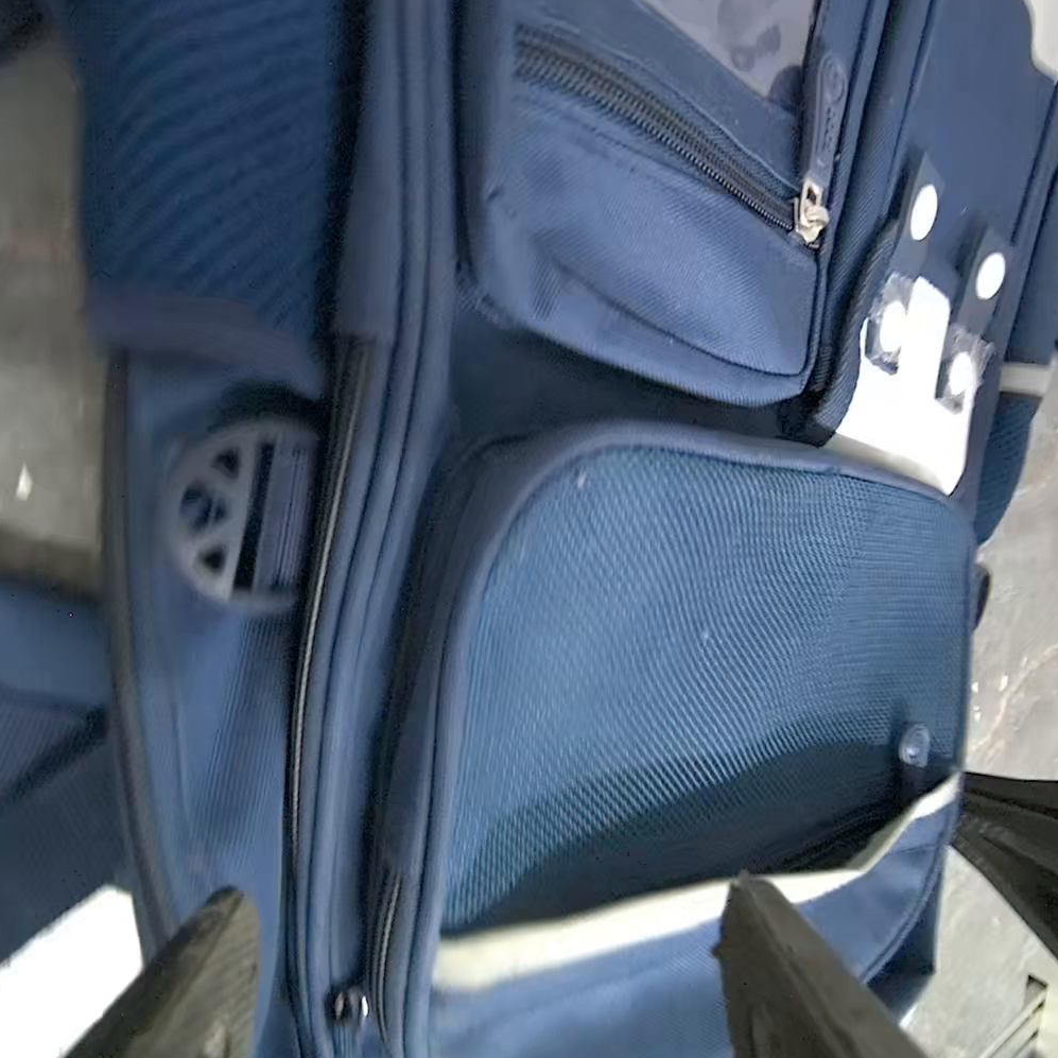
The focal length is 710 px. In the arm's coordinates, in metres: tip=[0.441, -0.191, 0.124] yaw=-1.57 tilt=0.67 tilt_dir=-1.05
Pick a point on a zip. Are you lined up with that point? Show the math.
Zip: at (553, 62)
Going straight down, the gripper lands at: (329, 784)
Offset right in the image ≈ 0.044 m
Offset up in the image ≈ 0.126 m
Image right, in the arm's axes = (cos(yaw), sin(yaw)) = (cos(-1.57), sin(-1.57)) = (0.001, -1.000)
Image up, in the arm's axes = (-sin(yaw), cos(yaw)) = (1.000, 0.001)
Move = offset right · image right + offset up · image up = 0.044 · (0.001, -1.000) + 0.126 · (1.000, 0.001) = (0.126, -0.044) m
Target = tip + move = (0.441, -0.191) + (0.126, -0.044) = (0.567, -0.235) m
Distance to move = √(0.126² + (-0.044)²) = 0.133 m
Lined up (within 0.02 m)? 0.133 ≥ 0.02, so no
